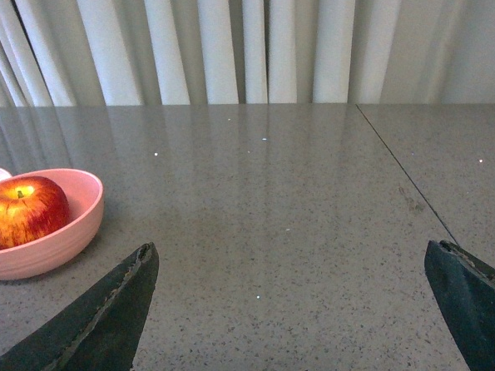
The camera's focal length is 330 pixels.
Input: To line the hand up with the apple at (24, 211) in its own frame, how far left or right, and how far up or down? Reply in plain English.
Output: To line the gripper up with the apple at (24, 211) in its own frame, it should move 8.1 in left and 3.9 in down.
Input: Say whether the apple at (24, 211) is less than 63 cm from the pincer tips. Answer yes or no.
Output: Yes.
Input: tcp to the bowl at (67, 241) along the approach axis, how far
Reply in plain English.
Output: To be level with the bowl at (67, 241), the gripper must still advance 5.3 in.
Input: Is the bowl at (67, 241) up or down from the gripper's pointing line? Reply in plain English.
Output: For pointing at the bowl at (67, 241), the required vertical shift in the tool frame is down.
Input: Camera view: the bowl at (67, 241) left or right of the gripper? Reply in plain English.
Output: With the gripper as reference, the bowl at (67, 241) sits to the left.
